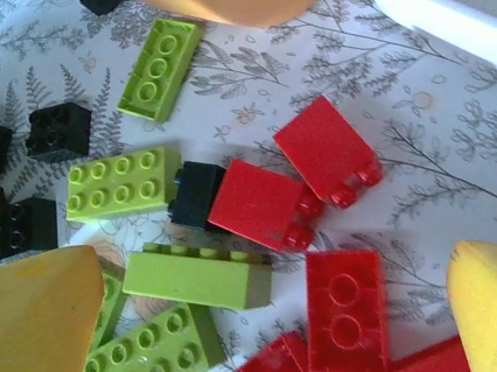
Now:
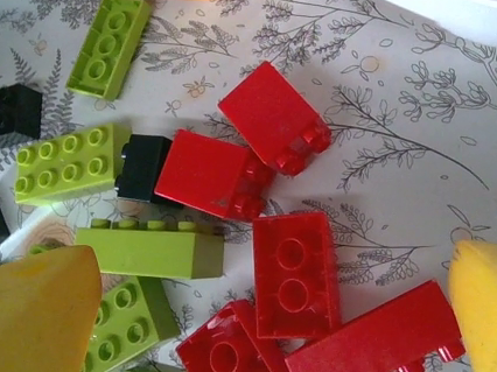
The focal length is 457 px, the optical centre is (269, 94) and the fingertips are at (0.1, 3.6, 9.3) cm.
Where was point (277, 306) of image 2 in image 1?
[329, 341]
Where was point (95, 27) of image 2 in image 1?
[146, 49]
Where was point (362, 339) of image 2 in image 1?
out of view
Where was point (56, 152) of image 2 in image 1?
[108, 172]
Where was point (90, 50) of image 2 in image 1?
[140, 72]
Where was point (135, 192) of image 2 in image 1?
[189, 220]
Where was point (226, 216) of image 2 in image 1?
[280, 249]
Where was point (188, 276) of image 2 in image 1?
[241, 307]
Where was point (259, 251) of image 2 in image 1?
[312, 286]
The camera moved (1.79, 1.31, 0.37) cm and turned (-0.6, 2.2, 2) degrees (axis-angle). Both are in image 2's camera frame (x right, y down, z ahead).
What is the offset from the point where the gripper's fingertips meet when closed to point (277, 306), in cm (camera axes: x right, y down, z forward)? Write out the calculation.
In image 1: (329, 341)
Lens distortion: small
Corrected for the turn = (329, 341) rotated by (0.6, -2.2, -2) degrees = (319, 332)
Disparity in x = 319 - 277 = 42 px
Pixels from centre = 319 - 269 = 50 px
Depth = (focal length × move right - pixels from centre × move ahead) / disparity = (457 × 1.79 - 50 × 0.37) / 42 = (818.03 - 18.5) / 42 = 799.53 / 42 = 19.0 cm
Right of the camera = (x - centre x) × depth / focal length = (277 - 269) × 19.0 / 457 = 0.3 cm
Down from the camera = (y - centre y) × depth / focal length = (306 - 94) × 19.0 / 457 = 8.8 cm
Offset = (right, down, depth) - fingertips = (0.3, 8.8, 19.0) - (0.1, 3.6, 9.3) = (0.2, 5.2, 9.7) cm
Is that point where the fingertips would close? no
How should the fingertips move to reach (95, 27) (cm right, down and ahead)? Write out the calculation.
In image 1: (146, 49)
Lens distortion: small
Corrected for the turn = (146, 49) rotated by (0.6, -2.2, -2) degrees = (125, 48)
Disparity in x = 125 - 95 = 30 px
Pixels from centre = 125 - 269 = -144 px
Depth = (focal length × move right - pixels from centre × move ahead) / disparity = (457 × 1.79 - (-144) × 0.37) / 30 = (818.03 - (-53.28)) / 30 = 871.31 / 30 = 29.0 cm
Right of the camera = (x - centre x) × depth / focal length = (95 - 269) × 29.0 / 457 = -11.0 cm
Down from the camera = (y - centre y) × depth / focal length = (27 - 94) × 29.0 / 457 = -4.3 cm
Offset = (right, down, depth) - fingertips = (-11.0, -4.3, 29.0) - (0.1, 3.6, 9.3) = (-11.1, -7.9, 19.7) cm
Is that point where the fingertips would close? no
